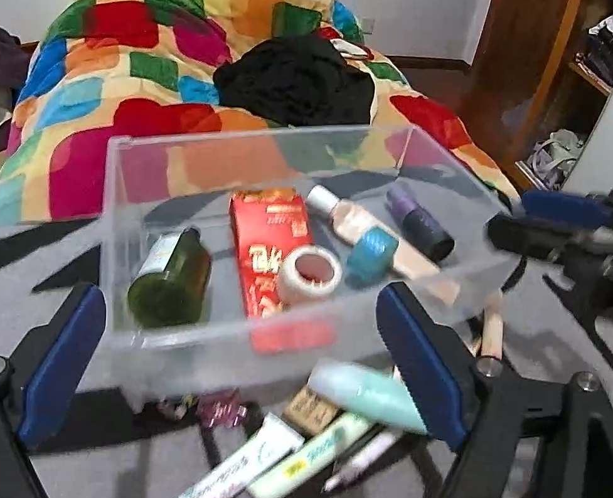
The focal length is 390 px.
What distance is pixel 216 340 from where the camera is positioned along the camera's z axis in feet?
0.513

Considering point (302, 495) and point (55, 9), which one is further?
point (55, 9)

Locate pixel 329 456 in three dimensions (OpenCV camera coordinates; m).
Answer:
(0.015, 0.106, 0.175)

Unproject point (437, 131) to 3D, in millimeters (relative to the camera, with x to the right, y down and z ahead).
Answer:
(264, -219, 704)

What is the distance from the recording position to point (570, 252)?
0.135 m

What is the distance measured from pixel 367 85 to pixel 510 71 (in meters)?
1.829

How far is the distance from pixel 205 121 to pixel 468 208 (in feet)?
1.261

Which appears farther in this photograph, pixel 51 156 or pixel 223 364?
pixel 51 156

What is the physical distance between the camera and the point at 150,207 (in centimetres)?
28.1

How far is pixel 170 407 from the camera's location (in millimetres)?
184

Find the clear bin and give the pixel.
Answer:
[179,347]

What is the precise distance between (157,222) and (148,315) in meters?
0.114

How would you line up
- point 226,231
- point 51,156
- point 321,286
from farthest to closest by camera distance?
point 51,156 → point 226,231 → point 321,286

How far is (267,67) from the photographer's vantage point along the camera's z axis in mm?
697

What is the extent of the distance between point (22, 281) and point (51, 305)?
0.040 metres

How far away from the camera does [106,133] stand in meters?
0.432

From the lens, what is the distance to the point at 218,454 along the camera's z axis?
179 mm

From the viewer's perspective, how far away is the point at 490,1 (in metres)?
1.871
